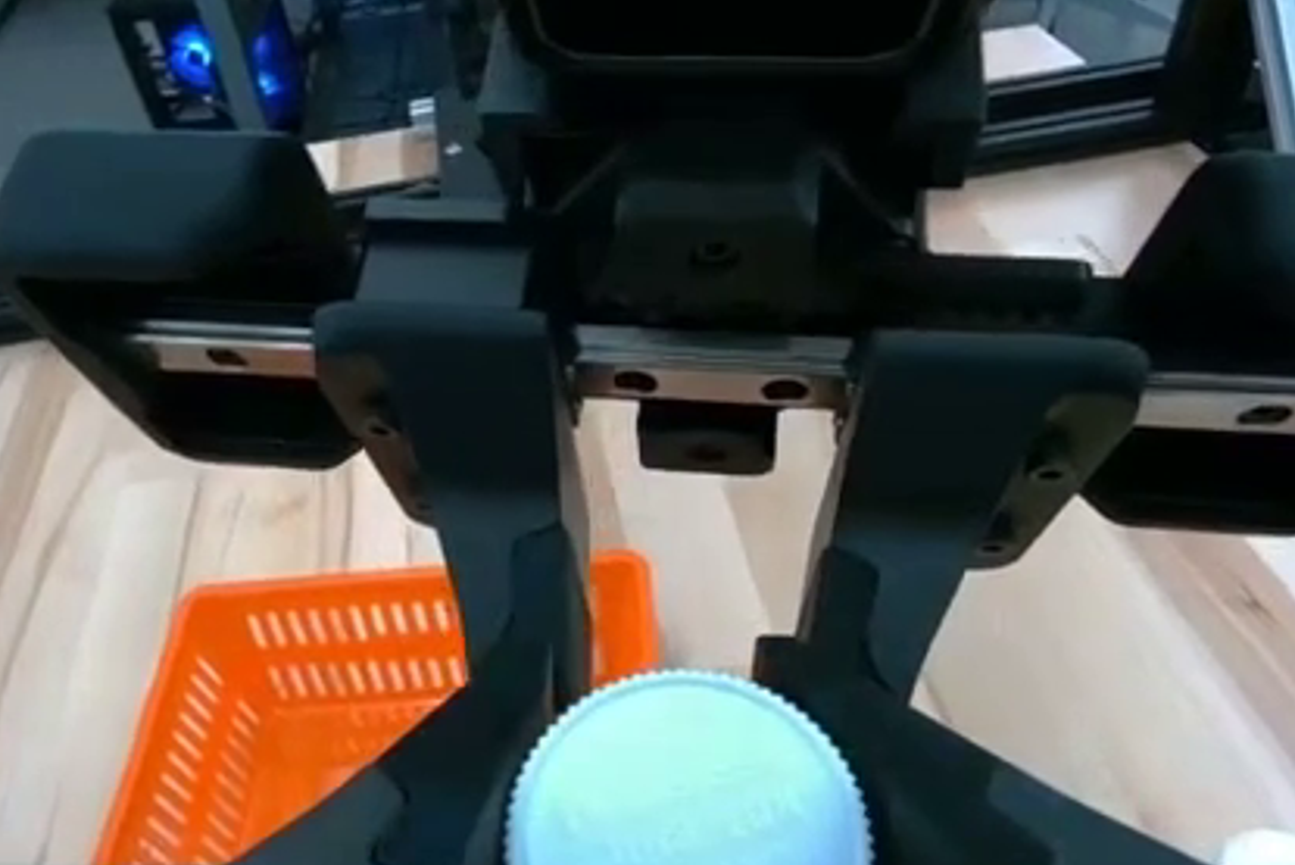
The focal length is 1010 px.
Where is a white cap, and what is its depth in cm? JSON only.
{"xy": [684, 800], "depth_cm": 7.2}
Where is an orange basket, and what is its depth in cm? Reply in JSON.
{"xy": [310, 660], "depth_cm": 34.4}
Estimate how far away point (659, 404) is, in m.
0.155
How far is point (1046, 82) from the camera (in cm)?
58.8
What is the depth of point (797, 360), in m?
0.132
